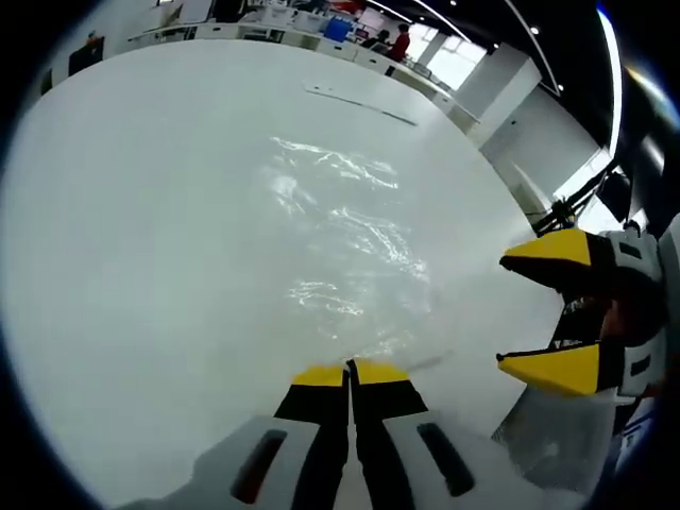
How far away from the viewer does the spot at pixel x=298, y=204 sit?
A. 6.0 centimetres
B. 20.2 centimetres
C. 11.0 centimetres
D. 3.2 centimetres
B. 20.2 centimetres
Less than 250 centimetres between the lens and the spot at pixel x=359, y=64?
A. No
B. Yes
B. Yes
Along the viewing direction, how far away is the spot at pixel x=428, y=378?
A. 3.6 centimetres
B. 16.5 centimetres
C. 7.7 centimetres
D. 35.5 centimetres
B. 16.5 centimetres
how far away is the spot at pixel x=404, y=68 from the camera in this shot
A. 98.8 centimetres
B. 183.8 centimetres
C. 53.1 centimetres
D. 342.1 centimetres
B. 183.8 centimetres
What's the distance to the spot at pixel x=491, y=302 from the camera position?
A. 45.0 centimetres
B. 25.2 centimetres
B. 25.2 centimetres
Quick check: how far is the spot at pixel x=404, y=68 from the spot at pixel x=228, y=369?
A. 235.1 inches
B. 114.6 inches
B. 114.6 inches
